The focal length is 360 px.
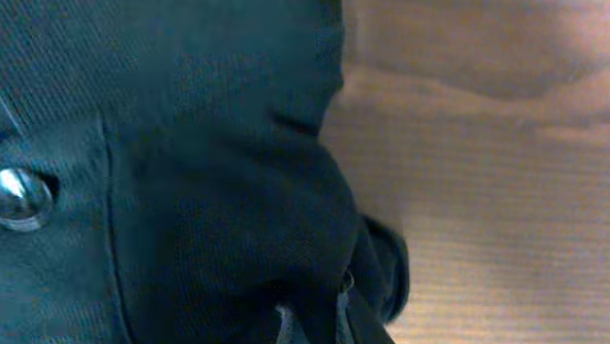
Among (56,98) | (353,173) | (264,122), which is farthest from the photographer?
(353,173)

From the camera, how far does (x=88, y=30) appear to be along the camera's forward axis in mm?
90

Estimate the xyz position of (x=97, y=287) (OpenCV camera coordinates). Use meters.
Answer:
(-0.051, 0.028, 0.088)

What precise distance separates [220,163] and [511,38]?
0.443 feet

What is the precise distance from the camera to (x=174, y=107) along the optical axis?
0.103m

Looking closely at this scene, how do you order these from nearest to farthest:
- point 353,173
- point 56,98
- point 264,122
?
point 56,98
point 264,122
point 353,173

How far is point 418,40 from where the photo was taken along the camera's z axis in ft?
0.483

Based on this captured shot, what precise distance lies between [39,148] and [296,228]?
0.221ft

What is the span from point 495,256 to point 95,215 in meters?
0.153

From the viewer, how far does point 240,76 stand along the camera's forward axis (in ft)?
0.365

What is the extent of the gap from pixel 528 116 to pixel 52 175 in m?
0.175

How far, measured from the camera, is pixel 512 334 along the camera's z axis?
15.7cm

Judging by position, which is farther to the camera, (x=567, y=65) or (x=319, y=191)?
(x=567, y=65)

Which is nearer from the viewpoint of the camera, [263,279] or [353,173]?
[263,279]

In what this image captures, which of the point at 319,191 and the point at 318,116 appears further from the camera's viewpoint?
the point at 318,116

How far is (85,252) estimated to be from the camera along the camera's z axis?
88 millimetres

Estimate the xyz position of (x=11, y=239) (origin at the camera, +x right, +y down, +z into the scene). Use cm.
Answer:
(-7.1, 1.6, 8.7)

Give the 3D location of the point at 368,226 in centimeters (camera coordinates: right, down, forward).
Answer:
(2.6, 2.2, 14.6)

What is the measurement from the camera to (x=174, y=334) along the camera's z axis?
0.297 ft

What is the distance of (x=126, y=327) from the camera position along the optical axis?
8.7 cm

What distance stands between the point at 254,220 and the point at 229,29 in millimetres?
56

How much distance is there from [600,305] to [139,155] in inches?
8.08

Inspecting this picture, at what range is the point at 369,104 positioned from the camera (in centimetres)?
14.5
